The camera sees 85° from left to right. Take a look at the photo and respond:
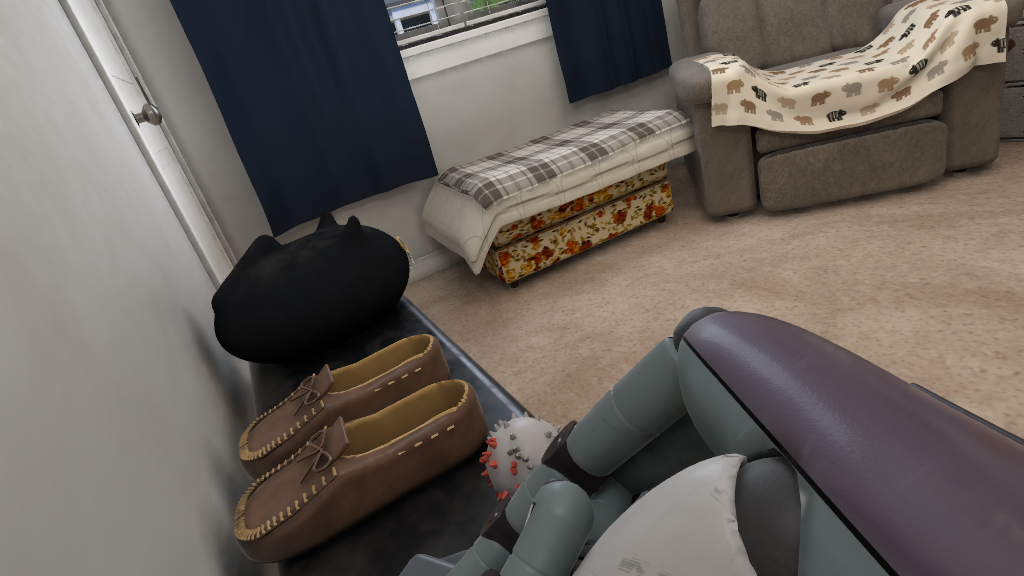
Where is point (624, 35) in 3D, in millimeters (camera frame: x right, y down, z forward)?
(527, -1183, 2627)

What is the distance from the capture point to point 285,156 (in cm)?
212.8

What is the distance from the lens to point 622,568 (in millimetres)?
80

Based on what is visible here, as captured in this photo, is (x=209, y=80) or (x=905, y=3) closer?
(x=209, y=80)

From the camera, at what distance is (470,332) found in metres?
1.984

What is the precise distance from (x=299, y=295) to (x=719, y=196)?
69.94 inches

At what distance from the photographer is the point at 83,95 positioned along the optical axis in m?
0.935

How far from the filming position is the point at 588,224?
2228 millimetres

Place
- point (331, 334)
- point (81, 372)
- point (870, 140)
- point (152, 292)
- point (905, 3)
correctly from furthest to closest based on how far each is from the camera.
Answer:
point (905, 3) > point (870, 140) > point (331, 334) > point (152, 292) > point (81, 372)

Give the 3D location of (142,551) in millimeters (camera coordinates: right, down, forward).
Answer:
(-264, 188, 401)

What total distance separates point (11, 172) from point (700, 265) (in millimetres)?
1841

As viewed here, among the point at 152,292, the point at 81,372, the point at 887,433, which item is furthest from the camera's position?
the point at 152,292

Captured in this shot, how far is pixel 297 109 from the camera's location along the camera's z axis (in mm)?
2131

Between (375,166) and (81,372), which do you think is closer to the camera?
(81,372)

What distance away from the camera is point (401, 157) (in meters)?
2.311

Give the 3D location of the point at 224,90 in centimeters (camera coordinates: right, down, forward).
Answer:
(-100.1, -68.7, 195.2)

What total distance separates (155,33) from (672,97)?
233.7 centimetres

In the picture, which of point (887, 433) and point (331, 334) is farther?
point (331, 334)

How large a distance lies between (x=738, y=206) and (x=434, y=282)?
51.43 inches

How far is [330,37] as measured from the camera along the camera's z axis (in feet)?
6.838

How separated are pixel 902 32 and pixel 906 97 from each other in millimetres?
299

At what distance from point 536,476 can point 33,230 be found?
532 millimetres

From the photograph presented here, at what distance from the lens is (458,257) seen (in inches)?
104.18
